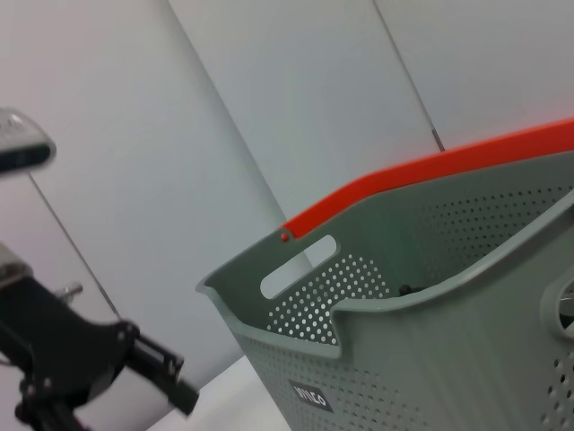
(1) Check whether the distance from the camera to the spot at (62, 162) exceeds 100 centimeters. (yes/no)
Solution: no
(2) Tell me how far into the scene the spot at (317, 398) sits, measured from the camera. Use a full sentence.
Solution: Relative to the camera, the spot at (317, 398) sits at a depth of 40.8 centimeters.
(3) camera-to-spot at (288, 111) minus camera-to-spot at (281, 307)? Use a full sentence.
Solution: From the viewpoint, the spot at (288, 111) is farther than the spot at (281, 307) by approximately 12.8 centimeters.
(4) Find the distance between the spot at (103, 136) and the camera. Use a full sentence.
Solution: The distance from the camera to the spot at (103, 136) comes out to 79.6 centimeters.
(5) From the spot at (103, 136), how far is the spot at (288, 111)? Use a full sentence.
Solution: As the crow flies, the spot at (103, 136) to the spot at (288, 111) is 27.8 centimeters.
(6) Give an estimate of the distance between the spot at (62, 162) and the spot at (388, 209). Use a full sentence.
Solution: In the real scene, the spot at (62, 162) and the spot at (388, 209) are separated by 46.5 centimeters, point to point.
